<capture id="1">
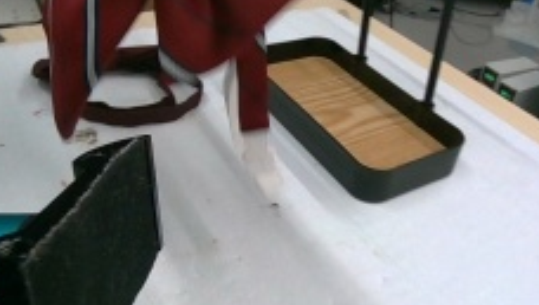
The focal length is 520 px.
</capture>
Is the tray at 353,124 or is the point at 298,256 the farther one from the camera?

The tray at 353,124.

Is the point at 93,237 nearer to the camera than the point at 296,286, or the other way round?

The point at 93,237.

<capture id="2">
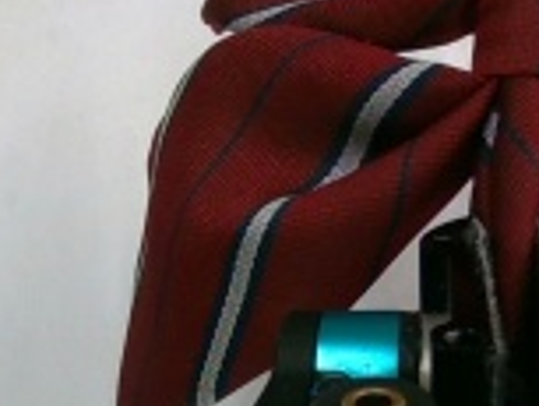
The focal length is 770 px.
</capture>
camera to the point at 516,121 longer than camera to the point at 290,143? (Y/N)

N.

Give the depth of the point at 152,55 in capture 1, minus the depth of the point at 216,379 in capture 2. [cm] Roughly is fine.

34 cm.

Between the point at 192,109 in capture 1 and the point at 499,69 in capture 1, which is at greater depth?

The point at 499,69 in capture 1.

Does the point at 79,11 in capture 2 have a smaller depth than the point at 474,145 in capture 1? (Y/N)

Y.

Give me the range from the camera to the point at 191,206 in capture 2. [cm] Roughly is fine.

12 cm.

